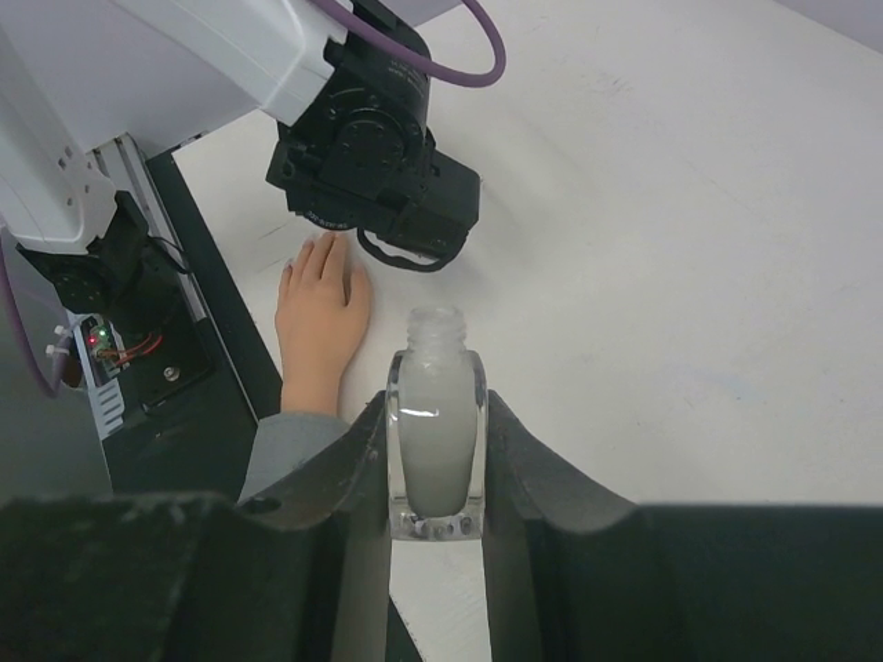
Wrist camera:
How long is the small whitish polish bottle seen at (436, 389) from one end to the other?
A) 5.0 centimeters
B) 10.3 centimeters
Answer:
A)
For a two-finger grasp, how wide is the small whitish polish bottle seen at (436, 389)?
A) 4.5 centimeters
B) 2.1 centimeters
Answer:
B)
